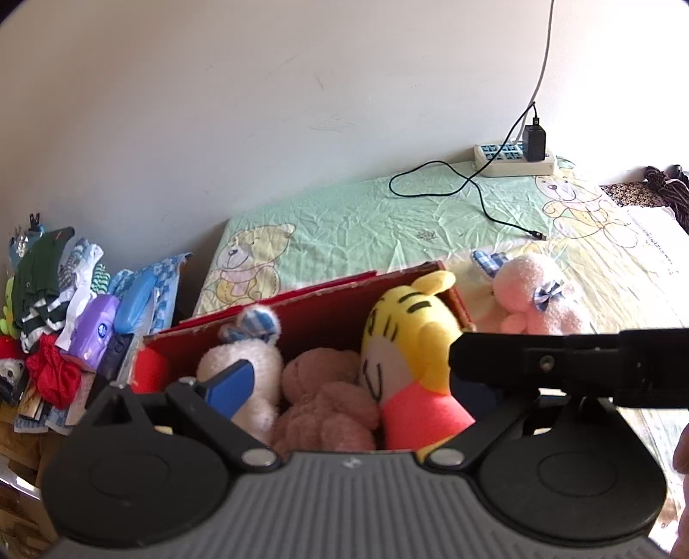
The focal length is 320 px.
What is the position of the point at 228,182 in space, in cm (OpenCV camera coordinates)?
(-26.8, -21.9, 61.7)

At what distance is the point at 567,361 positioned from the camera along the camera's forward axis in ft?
0.247

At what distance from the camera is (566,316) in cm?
28.8

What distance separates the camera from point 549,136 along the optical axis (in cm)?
58.4

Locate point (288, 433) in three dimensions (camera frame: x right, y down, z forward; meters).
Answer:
(-0.048, 0.107, 0.211)

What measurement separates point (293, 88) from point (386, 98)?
0.174 metres

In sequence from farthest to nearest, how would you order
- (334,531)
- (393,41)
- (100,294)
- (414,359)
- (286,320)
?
(100,294), (393,41), (286,320), (414,359), (334,531)

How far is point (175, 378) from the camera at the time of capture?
0.971ft

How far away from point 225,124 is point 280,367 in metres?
0.502

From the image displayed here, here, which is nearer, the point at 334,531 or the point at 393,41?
the point at 334,531

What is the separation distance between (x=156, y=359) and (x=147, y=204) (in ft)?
1.700

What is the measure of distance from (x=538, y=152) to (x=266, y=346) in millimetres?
573

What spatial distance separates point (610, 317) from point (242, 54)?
2.299ft

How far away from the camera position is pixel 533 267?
0.984 ft

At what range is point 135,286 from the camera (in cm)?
54.1

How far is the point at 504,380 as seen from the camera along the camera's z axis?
0.304ft

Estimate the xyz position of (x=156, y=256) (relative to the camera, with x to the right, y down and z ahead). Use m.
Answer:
(-0.521, -0.077, 0.724)

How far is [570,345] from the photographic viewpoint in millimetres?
78

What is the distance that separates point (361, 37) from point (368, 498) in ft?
2.014

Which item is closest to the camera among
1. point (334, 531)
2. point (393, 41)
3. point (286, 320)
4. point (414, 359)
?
point (334, 531)

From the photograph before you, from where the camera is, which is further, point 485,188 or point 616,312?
point 485,188

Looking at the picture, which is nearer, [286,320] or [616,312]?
[286,320]

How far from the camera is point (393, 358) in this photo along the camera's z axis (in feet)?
0.684
